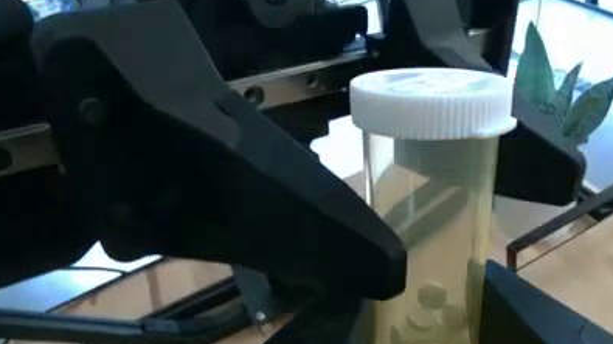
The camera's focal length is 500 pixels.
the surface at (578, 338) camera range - 6.4 centimeters
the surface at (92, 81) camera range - 10.0 centimeters
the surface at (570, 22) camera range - 292.3 centimeters
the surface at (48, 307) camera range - 70.9 centimeters
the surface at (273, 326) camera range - 58.6 centimeters
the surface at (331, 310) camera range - 7.9 centimeters
